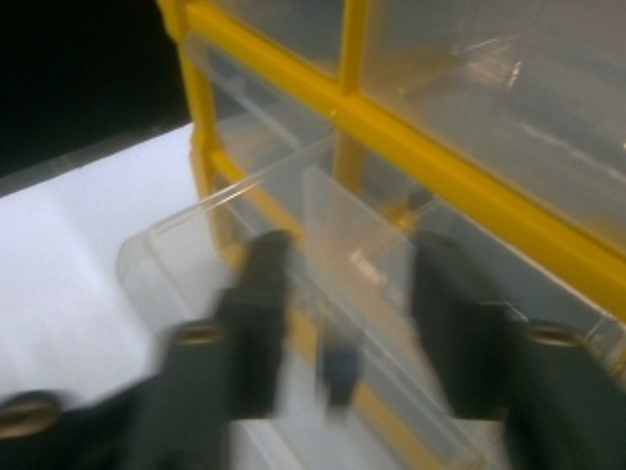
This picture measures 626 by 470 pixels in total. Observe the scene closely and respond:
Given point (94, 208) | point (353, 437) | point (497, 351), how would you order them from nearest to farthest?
point (497, 351) → point (353, 437) → point (94, 208)

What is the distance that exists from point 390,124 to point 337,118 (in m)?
0.024

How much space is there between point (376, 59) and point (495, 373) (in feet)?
0.371

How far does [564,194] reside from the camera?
0.385ft

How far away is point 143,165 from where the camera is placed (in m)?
0.464

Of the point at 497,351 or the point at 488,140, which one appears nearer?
the point at 497,351

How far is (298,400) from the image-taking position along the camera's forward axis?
29.9cm

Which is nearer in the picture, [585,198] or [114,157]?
[585,198]

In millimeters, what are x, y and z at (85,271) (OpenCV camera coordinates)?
(-199, 32, 369)

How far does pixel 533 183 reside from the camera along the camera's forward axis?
0.403ft

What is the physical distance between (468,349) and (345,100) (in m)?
0.113

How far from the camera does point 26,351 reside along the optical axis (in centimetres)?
31.8

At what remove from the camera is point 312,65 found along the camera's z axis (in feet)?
0.573

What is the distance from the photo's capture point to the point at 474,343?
0.243 feet

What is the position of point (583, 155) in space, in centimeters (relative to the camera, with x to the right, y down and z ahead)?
(7.2, -2.1, 11.2)

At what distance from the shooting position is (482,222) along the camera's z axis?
0.435 feet

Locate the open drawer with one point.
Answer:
[192,243]

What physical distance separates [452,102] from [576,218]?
50mm
